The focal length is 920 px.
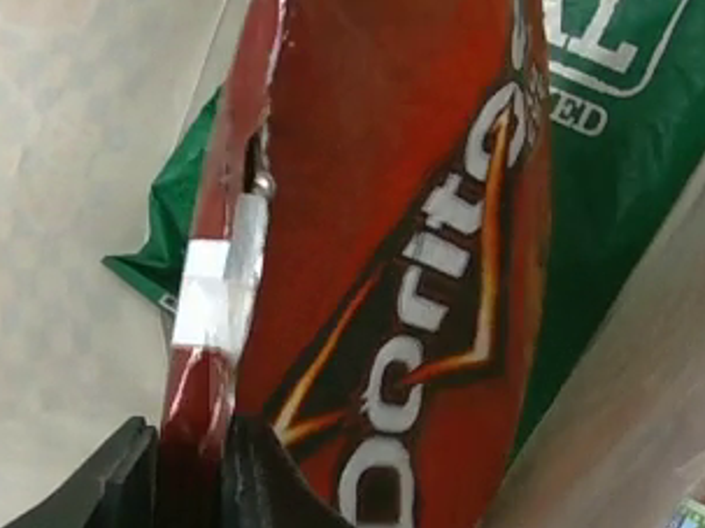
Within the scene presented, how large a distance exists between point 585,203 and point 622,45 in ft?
0.188

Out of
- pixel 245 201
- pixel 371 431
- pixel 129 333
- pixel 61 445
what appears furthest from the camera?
pixel 129 333

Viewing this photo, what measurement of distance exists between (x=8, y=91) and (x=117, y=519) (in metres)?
0.245

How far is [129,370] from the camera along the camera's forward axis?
1.203 ft

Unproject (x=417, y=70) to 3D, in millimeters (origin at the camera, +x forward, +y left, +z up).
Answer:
(149, -10, 30)

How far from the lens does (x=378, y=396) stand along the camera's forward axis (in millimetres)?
151

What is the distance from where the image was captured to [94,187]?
1.154ft

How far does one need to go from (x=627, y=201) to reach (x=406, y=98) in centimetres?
22.2

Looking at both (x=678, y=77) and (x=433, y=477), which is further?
(x=678, y=77)

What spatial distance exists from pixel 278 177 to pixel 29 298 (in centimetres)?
23.1

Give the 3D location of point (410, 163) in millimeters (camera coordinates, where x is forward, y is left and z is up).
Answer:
(150, -9, 16)

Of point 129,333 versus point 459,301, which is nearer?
point 459,301

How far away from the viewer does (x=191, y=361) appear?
0.129 metres

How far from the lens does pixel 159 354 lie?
0.381 metres

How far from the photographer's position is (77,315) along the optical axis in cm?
35.2

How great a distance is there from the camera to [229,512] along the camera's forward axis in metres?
0.107

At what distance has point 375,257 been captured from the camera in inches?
5.77

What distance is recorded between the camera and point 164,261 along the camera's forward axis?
370 mm

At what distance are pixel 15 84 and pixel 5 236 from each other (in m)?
0.054

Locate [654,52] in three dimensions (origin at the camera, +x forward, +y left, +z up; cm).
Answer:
(34.4, -10.6, 7.4)

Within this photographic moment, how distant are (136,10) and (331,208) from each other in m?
0.226

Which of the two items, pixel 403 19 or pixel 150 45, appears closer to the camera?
pixel 403 19

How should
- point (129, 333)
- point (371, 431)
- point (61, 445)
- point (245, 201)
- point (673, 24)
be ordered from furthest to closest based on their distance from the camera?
point (129, 333) > point (673, 24) > point (61, 445) > point (371, 431) > point (245, 201)
